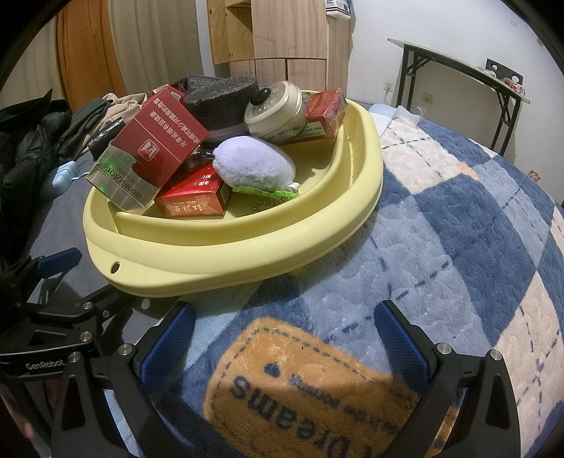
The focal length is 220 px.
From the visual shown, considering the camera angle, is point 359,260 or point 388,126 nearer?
point 359,260

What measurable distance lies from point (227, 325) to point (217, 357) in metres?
0.02

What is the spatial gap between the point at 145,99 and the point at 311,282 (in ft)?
2.12

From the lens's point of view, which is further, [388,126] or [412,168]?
[388,126]

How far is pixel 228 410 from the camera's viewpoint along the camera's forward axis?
0.07 m

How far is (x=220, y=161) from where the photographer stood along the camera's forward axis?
0.424 feet

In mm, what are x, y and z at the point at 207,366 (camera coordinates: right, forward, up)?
(-38, 88, -62)

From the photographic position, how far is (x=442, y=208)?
0.14 m

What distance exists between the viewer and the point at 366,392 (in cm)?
7.6

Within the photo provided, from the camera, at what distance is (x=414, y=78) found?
120.5cm

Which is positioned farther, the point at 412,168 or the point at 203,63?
the point at 203,63

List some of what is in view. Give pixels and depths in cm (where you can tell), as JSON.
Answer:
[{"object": "lilac plush keychain", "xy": [252, 162], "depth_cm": 12.8}, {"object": "black-legged table", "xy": [460, 67]}, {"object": "black heart knob", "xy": [260, 96], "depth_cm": 12.9}, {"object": "pale yellow basin", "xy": [229, 246], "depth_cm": 8.9}, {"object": "blue checked blanket", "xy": [458, 246], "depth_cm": 11.5}]

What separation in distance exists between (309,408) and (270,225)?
9.1cm

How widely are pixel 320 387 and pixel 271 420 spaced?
0.090ft

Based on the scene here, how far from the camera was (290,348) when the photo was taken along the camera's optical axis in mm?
93

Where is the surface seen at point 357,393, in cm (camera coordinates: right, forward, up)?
(3.3, 7.6, -7.1)

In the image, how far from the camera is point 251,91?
14.4cm

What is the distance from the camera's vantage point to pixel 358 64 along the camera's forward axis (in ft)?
4.79
